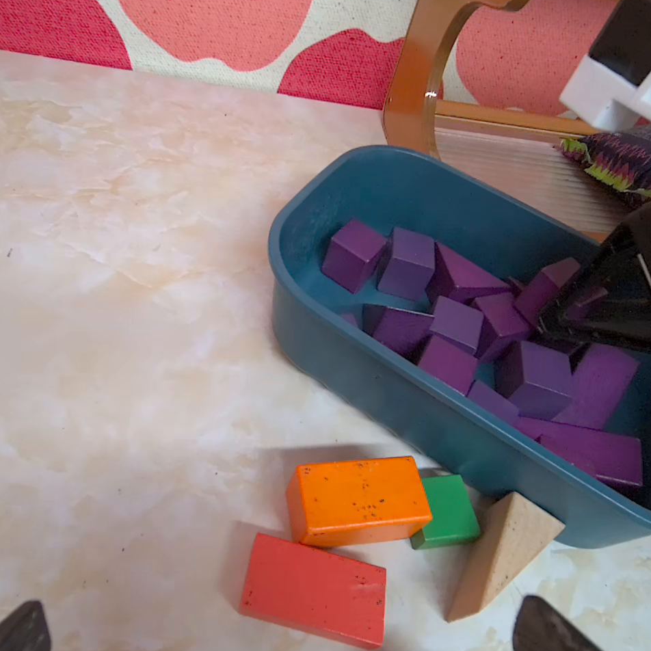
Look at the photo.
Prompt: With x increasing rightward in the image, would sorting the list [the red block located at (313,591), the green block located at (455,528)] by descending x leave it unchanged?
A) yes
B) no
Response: B)

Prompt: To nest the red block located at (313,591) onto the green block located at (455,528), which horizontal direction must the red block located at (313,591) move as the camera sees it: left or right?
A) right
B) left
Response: A)

